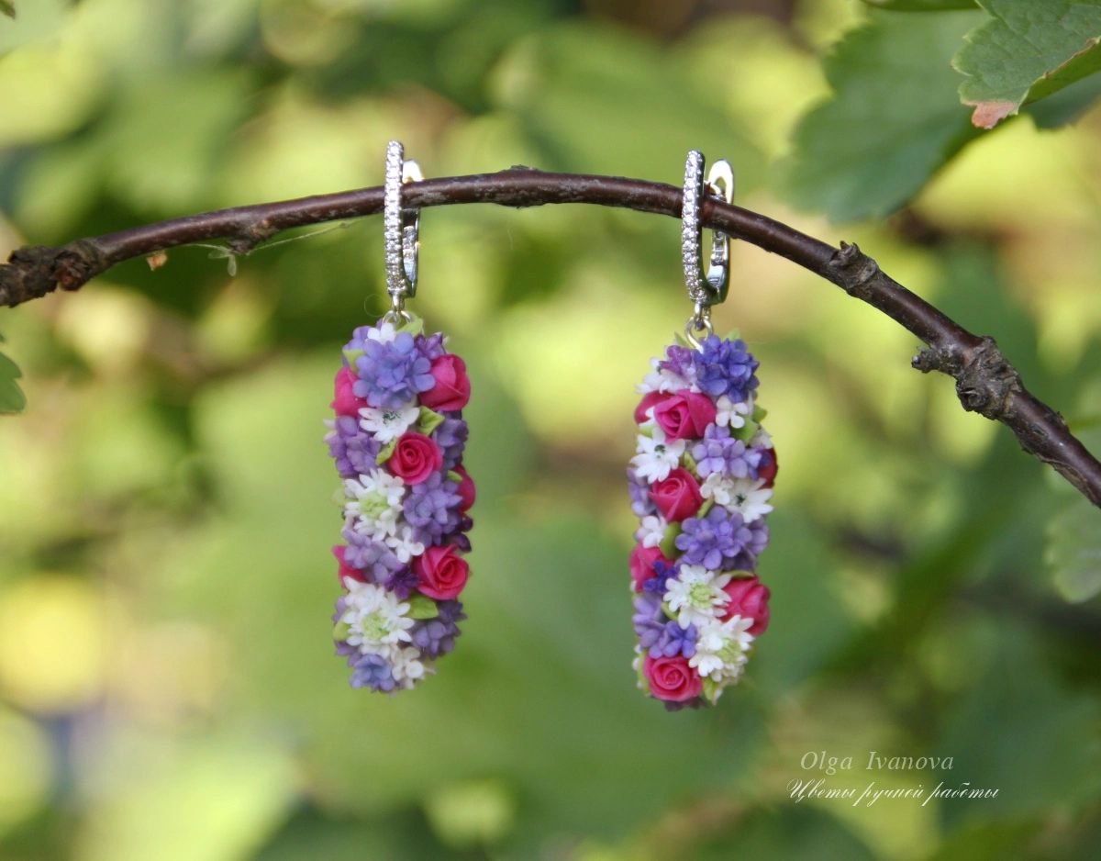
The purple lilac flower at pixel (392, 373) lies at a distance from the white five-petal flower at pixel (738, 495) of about 3.9 cm.
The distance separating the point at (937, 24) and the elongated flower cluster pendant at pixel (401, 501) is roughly 9.9 cm.
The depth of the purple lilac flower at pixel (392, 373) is 19.1 cm.
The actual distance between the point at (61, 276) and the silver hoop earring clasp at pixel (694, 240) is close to 6.5 cm.
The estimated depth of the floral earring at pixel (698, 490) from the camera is 19.3 cm.
